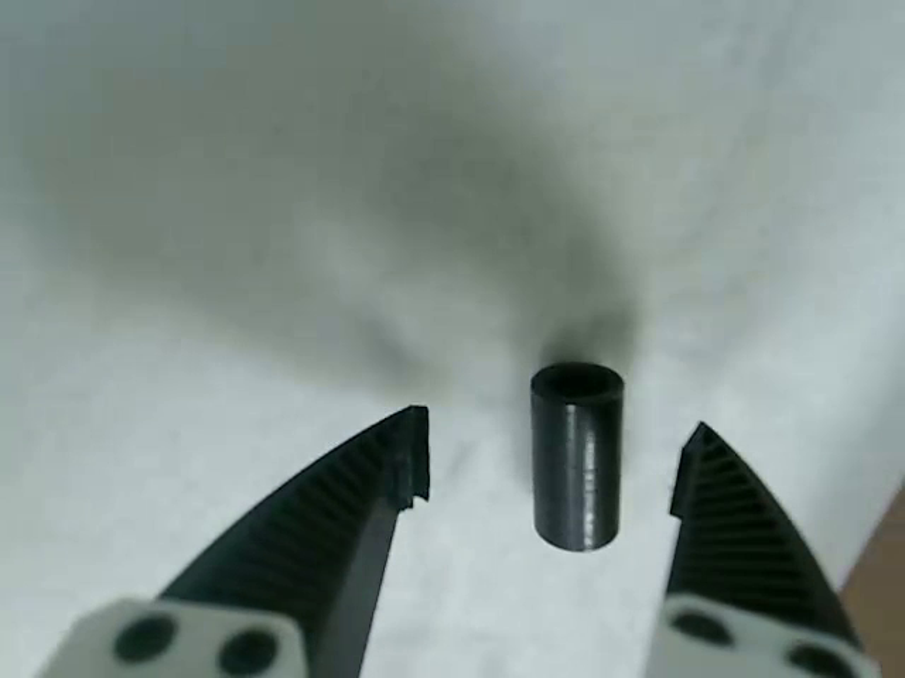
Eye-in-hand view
Operator: how wide would u say the black sleeve is
[cm] Just the number.
Robot: 2
Operator: How long is the black sleeve please? [cm] Just the number.
Robot: 4
